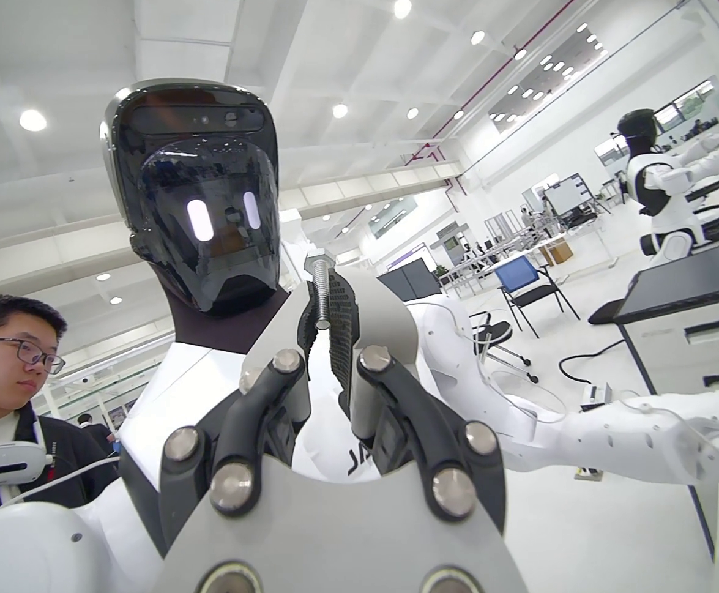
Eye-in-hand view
(1) Please identify which of the spot at pixel 89,198 and the spot at pixel 557,136 is nearest the camera.
Solution: the spot at pixel 89,198
(2) Tell me how far into the scene the spot at pixel 364,90 sits, measured from the camera. I need it in feet.
Solution: approx. 14.4ft
(3) How far away from the viewer does the spot at pixel 31,128 sit in feet?
Solution: approx. 8.3ft
(4) Is the spot at pixel 494,76 or is the spot at pixel 215,65 the farther one from the camera?
Solution: the spot at pixel 494,76
(5) Along the viewing direction, how far away is the spot at pixel 599,16 in feet?
Solution: approx. 14.0ft
